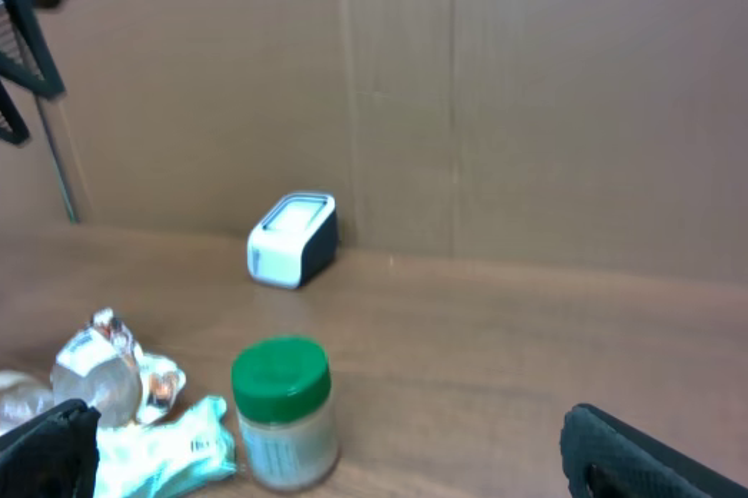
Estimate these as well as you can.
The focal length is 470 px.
what's the side-to-side gap from the fingers to the white label at column 89, row 351
Report lengths in inches. Answer in JSON. Positive means right.
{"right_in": -8.9}
How far would the fingers have to move in a straight line to touch the green-lidded jar at column 279, row 374 in inches? Answer in JSON.
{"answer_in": 8.4}
Say the depth of the white label at column 89, row 351. Report lengths in inches. Answer in JSON.
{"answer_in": 16.1}
